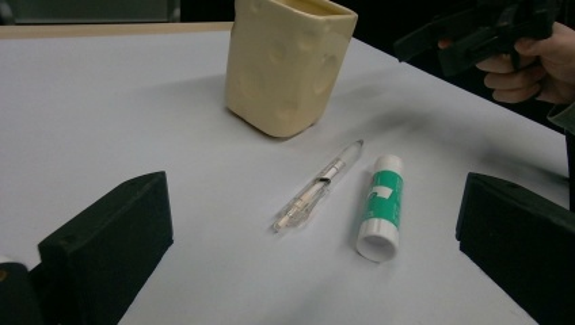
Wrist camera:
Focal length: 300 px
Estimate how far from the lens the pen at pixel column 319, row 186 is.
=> Close to 22.7 centimeters.
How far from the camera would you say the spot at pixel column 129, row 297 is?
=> Close to 6.9 centimeters.
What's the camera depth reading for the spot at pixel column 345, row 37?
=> It's 24.0 centimeters away.
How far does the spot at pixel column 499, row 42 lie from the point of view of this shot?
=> The camera is 22.8 centimeters from the spot at pixel column 499, row 42.
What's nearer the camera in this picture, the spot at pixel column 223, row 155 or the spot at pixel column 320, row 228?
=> The closer one is the spot at pixel column 320, row 228.
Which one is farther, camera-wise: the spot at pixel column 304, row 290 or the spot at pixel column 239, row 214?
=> Probably the spot at pixel column 239, row 214.
